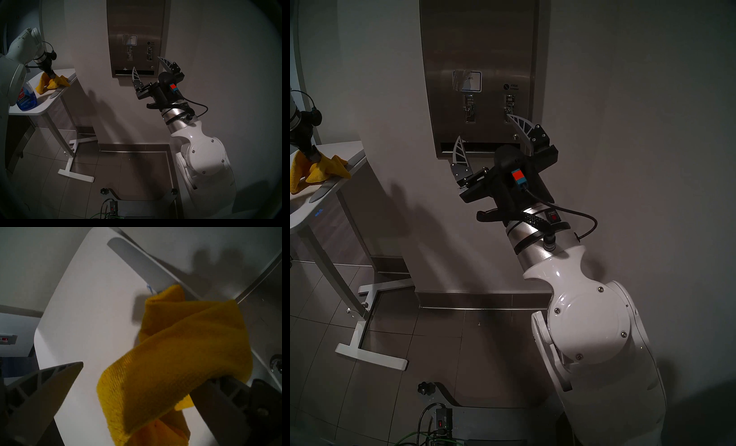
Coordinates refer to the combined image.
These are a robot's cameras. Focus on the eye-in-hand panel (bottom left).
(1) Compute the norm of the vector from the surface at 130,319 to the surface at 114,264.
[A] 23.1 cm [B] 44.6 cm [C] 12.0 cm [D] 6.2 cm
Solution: C
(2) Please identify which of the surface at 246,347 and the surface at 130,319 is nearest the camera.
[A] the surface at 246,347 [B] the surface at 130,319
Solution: A
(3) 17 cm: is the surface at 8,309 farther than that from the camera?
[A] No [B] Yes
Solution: B
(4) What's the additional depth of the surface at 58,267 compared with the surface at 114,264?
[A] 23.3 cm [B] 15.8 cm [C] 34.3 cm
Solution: B
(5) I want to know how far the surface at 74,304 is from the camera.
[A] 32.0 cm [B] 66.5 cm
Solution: A
